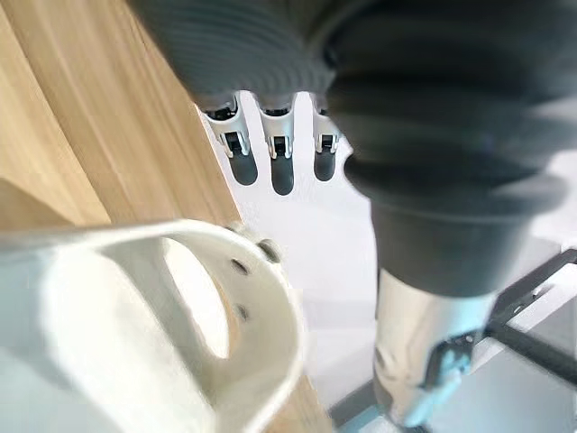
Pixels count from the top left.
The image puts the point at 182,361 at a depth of 103 millimeters.
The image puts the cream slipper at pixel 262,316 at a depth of 100 millimeters.
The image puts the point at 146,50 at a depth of 104 millimeters.
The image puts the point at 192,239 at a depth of 108 millimeters.
